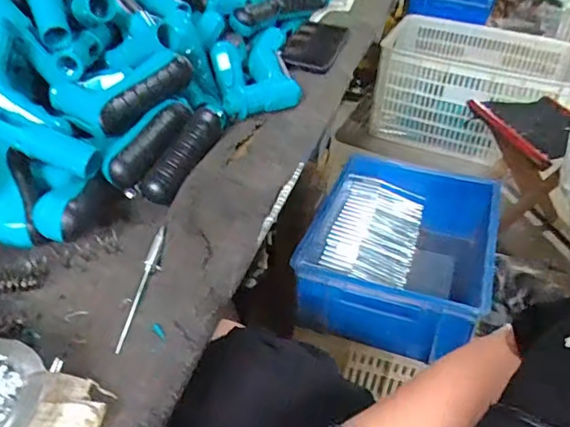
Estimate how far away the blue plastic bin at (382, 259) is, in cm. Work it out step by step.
Edges: (293, 253), (492, 294)
Physical size ~ 33.0 cm
Size in the image = sqrt((492 - 293)**2 + (294 - 253)**2) = 203 px
Focal length ~ 520 px
Depth = focal length * physical size / size in the image = 520 * 33.0 / 203 = 84.5 cm
